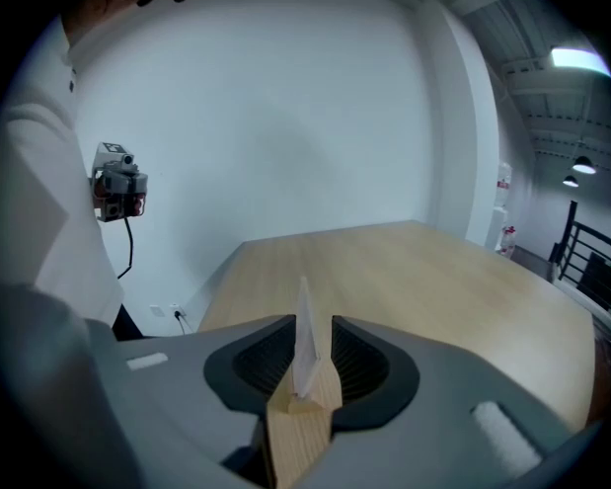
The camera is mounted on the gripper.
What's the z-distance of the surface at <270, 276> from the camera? 420 mm
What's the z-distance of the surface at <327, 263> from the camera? 458 mm
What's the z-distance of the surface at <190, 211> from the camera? 592 mm
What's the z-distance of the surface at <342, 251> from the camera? 523 mm
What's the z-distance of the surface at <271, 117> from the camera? 519 mm
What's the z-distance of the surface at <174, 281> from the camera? 684 mm
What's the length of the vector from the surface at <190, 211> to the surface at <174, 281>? 424 mm
